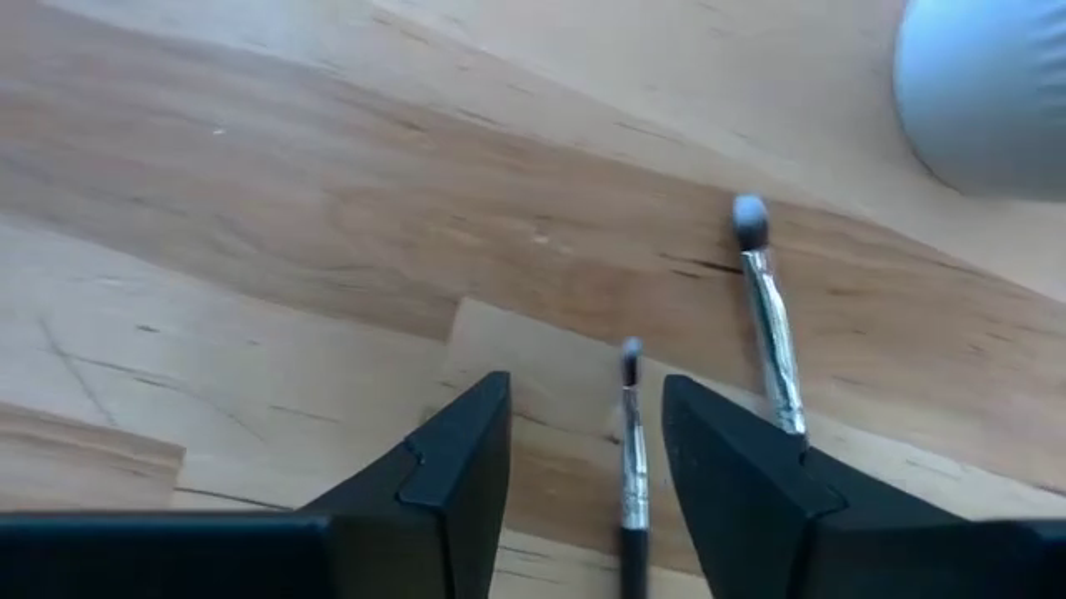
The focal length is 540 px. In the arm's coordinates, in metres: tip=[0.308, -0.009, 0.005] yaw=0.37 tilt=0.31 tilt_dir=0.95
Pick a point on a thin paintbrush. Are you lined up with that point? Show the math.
Thin paintbrush: at (630, 436)
Spot straight below the gripper: (581, 393)
Offset right in the picture ≈ 0.011 m
Offset up in the picture ≈ -0.011 m
Picture right, in the arm's axes = (cos(yaw), sin(yaw)) = (cos(0.37), sin(0.37)) = (0.932, 0.362)
Picture up, in the arm's axes = (-sin(yaw), cos(yaw)) = (-0.362, 0.932)
Move = offset right · picture right + offset up · picture up = 0.011 · (0.932, 0.362) + (-0.011) · (-0.362, 0.932) = (0.014, -0.006) m
Target = tip + move = (0.308, -0.009) + (0.014, -0.006) = (0.322, -0.015) m
Length of the move = √(0.014² + (-0.006)²) = 0.015 m
Lined up (within 0.02 m)? 0.015 < 0.02, so yes
